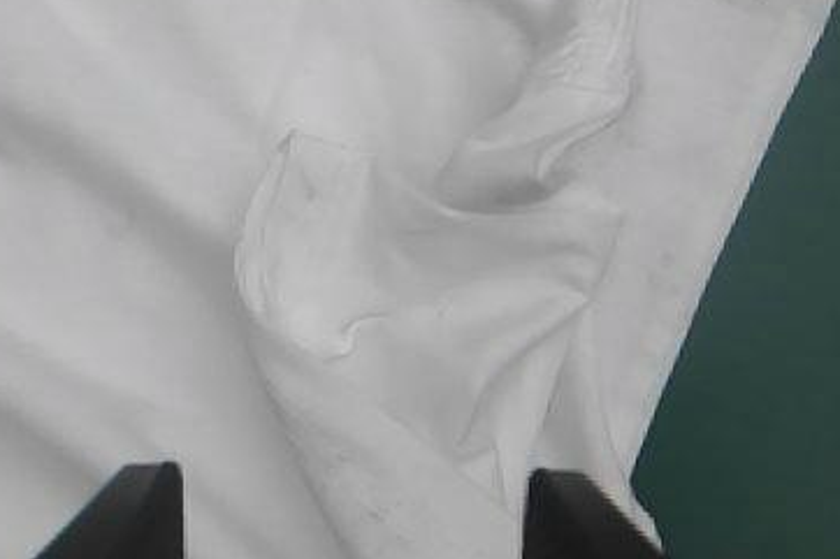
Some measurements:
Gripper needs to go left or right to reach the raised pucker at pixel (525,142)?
right

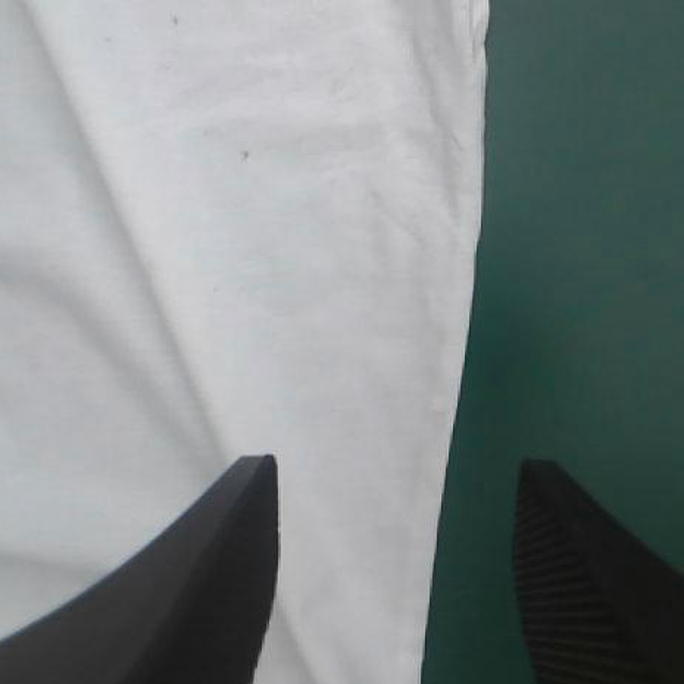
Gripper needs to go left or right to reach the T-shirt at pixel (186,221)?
left

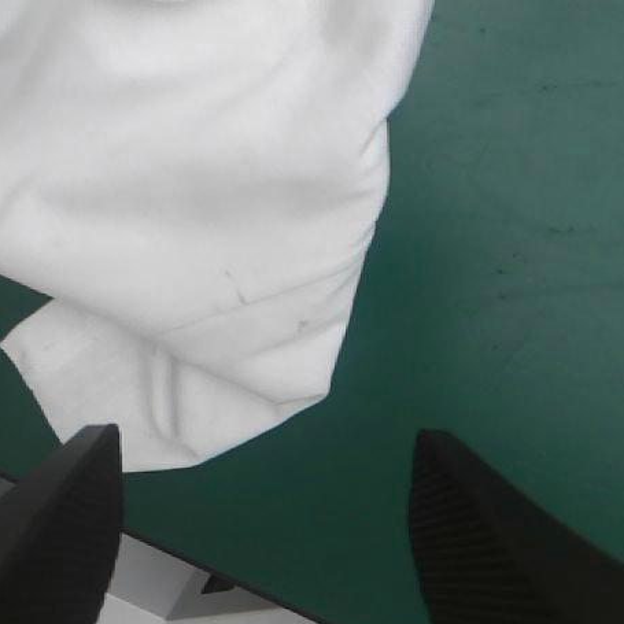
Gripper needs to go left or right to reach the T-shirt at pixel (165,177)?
left

